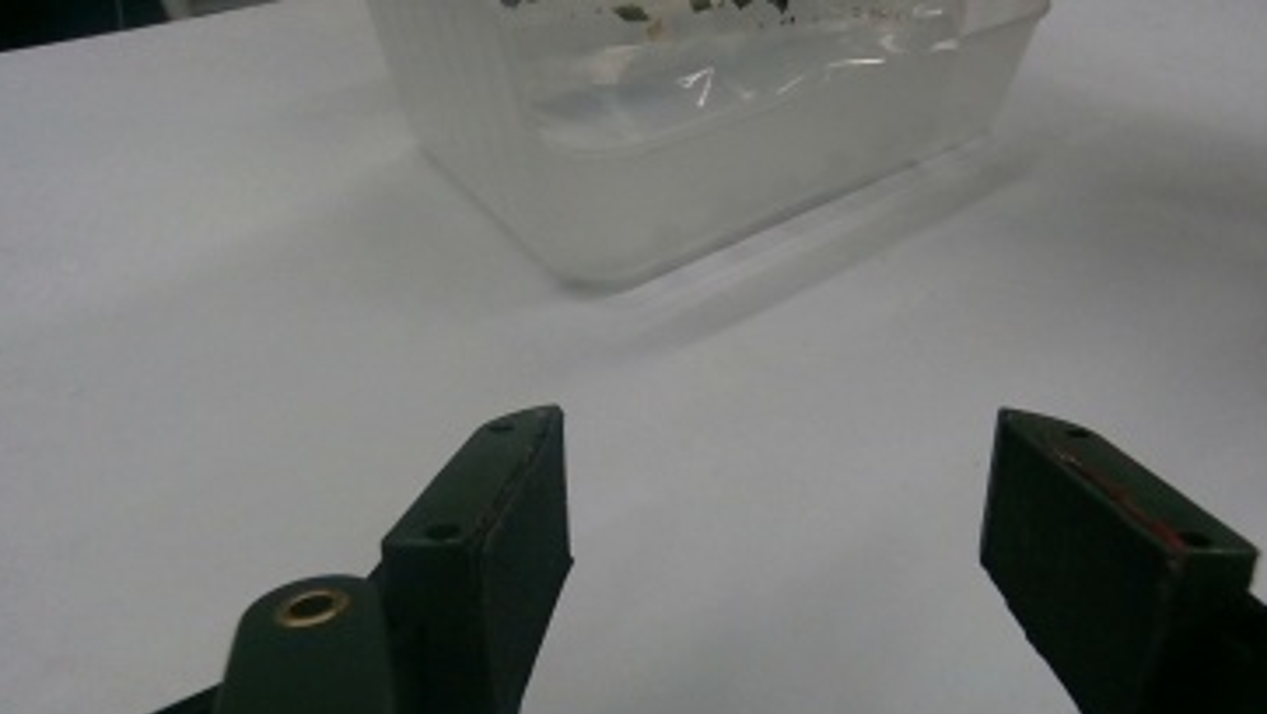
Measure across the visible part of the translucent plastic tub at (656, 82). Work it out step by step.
True span: about 20.8 cm
Edge pixels: (421, 141), (960, 141)
Apparent span = 960 - 421 = 539 px
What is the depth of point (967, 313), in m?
0.242
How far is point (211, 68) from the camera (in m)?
0.321
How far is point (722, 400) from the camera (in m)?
0.209
